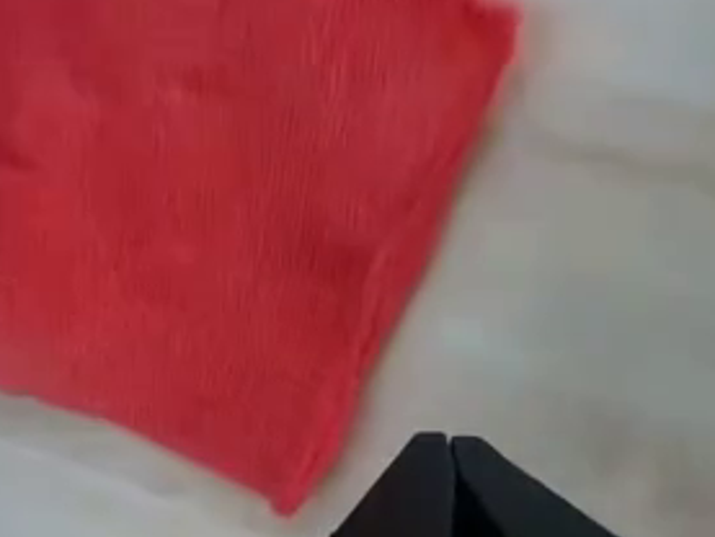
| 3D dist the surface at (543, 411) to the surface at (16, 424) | 11.3 centimeters |
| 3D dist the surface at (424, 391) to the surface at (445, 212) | 3.1 centimeters |
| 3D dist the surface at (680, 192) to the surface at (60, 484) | 13.7 centimeters |
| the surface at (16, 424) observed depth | 17.8 centimeters |
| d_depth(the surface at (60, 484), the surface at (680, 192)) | 6.5 centimeters |
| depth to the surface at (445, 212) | 12.7 centimeters |
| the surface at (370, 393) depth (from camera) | 14.3 centimeters |
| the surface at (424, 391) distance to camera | 13.8 centimeters |
